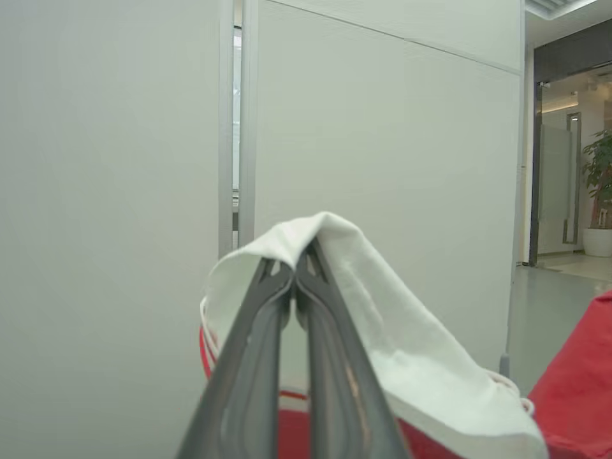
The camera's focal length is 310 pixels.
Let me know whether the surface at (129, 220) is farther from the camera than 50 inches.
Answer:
No.
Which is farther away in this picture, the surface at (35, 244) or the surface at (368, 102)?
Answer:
The surface at (368, 102) is the farther one.
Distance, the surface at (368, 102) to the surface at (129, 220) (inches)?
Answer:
25.8 inches
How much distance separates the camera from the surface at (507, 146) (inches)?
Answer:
I'd estimate 42.8 inches.
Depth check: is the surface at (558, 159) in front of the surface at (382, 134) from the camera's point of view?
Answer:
No.
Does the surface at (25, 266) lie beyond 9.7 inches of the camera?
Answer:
Yes.
